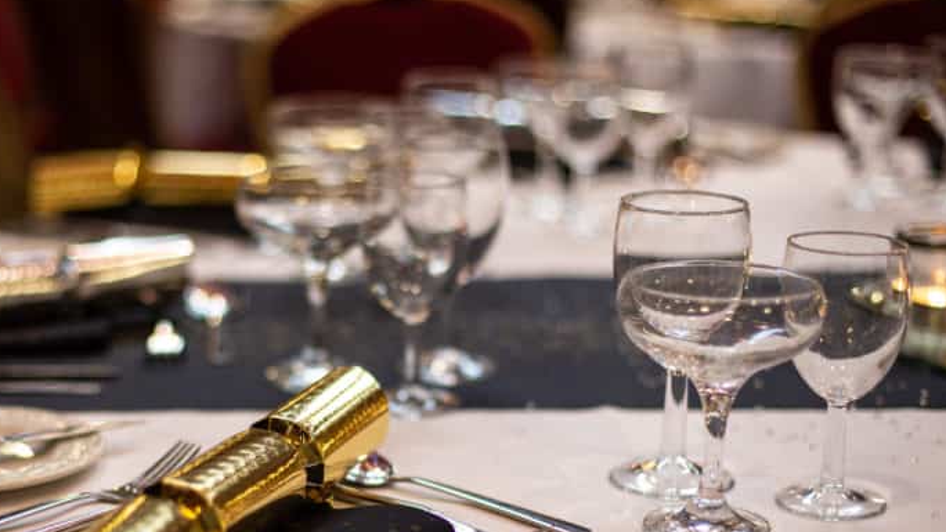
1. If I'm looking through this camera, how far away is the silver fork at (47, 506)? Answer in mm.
1107
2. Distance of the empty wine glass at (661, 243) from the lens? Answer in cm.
112.1
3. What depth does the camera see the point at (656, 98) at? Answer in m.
1.756
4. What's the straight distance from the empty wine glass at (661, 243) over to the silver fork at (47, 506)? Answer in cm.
33.1
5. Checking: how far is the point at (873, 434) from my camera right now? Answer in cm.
122.9
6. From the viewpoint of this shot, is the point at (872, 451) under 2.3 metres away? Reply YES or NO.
YES.
